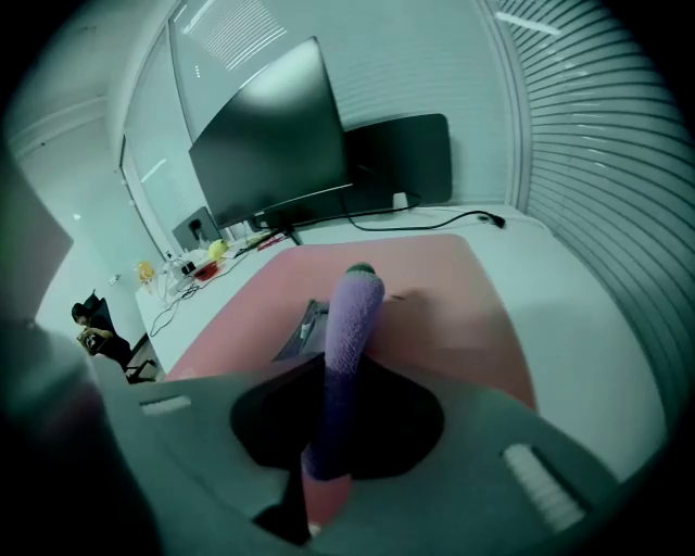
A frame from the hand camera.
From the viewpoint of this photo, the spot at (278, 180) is 39.5 centimetres away.
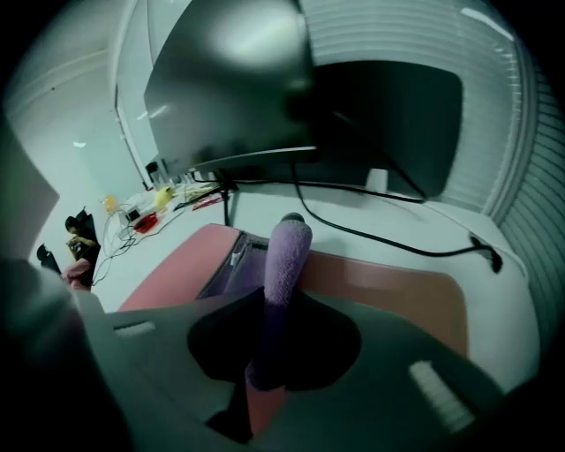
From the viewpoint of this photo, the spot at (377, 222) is 20.0 centimetres away.
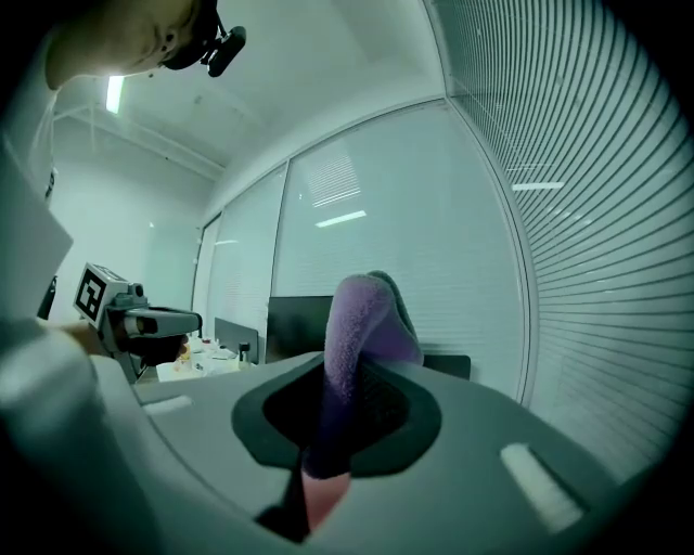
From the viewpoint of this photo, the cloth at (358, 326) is 9.5 centimetres away.
